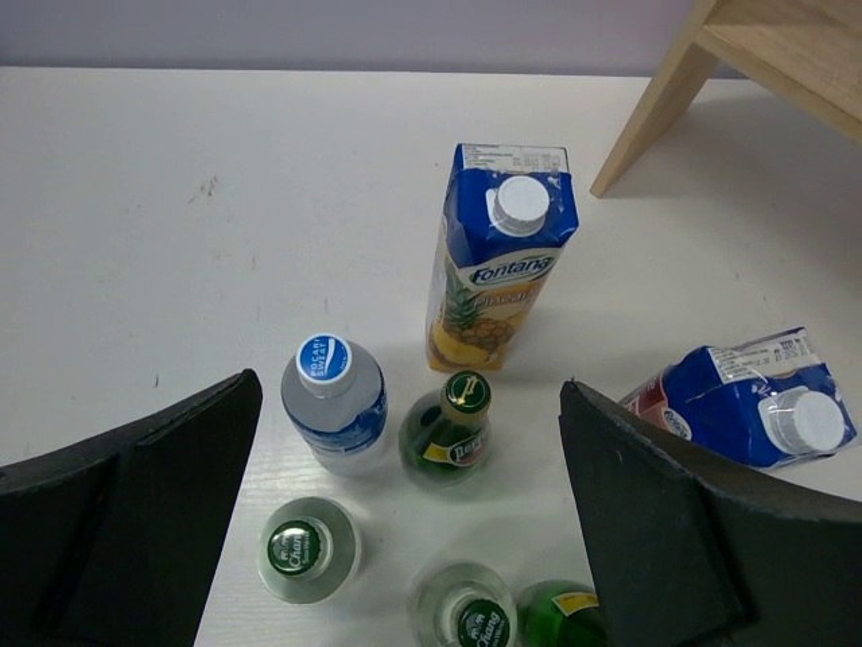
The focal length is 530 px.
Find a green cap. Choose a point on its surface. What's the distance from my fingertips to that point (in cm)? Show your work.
Where the fingertips would meet: at (408, 389), depth ≈ 14.9 cm
Green cap: at (294, 542), depth ≈ 27.2 cm
Ahead = object depth - fingertip depth = 27.2 - 14.9 = 12.3 cm
Right of the fingertips ≈ -6.4 cm
Down from the fingertips ≈ 9.4 cm
Straight-line distance = sqrt(ahead^2 + right^2 + down^2) = sqrt(12.3^2 + (-6.4)^2 + 9.4^2) = 16.8 cm
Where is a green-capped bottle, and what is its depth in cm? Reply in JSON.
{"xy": [445, 427], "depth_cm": 33.2}
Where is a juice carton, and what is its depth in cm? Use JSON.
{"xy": [509, 214], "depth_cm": 28.4}
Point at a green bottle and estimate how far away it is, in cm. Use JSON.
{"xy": [558, 609], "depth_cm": 32.9}
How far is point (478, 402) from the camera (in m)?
0.294
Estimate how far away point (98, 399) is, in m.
0.460
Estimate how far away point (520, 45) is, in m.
0.637
